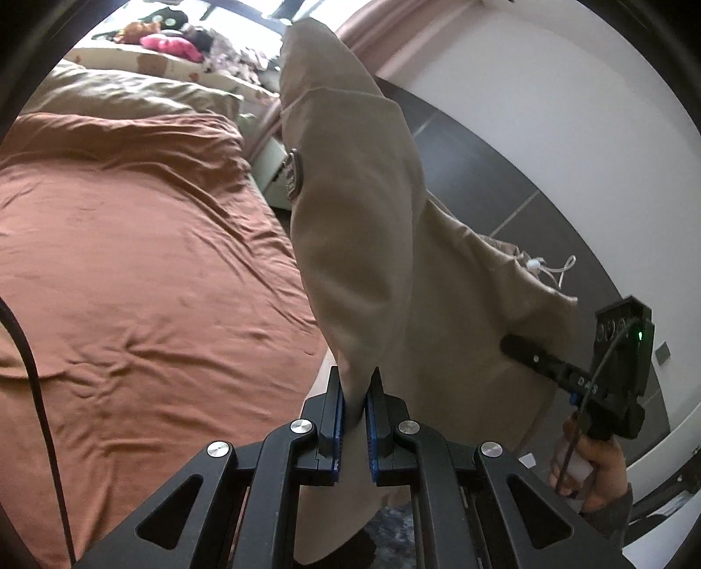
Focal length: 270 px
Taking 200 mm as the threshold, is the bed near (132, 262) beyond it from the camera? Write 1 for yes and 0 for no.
1
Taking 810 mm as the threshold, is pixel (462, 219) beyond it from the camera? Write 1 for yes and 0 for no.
1
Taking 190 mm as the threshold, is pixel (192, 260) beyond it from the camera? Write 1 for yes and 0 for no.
1
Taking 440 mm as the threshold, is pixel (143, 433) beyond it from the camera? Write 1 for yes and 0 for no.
0
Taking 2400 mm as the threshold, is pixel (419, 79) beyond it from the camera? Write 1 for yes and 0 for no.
0
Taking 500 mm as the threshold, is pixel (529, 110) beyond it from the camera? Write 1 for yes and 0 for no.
1
